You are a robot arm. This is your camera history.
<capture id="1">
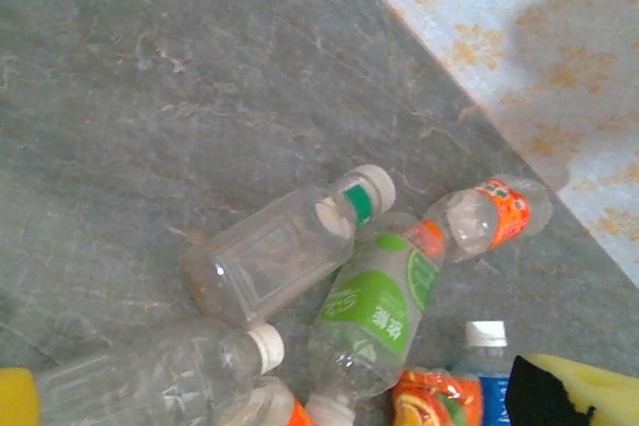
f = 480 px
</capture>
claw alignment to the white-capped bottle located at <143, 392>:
60 millimetres to the left, 106 millimetres down
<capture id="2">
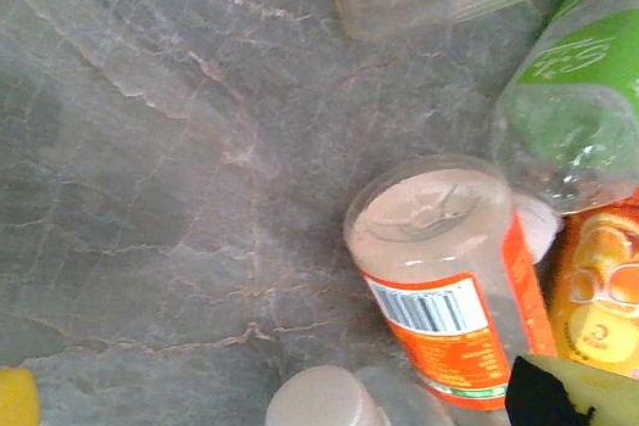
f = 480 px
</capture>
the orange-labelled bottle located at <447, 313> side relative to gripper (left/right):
right
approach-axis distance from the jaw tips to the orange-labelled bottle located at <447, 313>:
56 millimetres
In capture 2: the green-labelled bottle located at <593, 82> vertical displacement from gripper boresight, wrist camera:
34 millimetres up
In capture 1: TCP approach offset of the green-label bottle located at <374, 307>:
187 millimetres
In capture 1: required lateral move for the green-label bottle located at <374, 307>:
right
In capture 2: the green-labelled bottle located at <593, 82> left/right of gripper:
right
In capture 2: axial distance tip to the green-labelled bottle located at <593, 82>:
122 millimetres
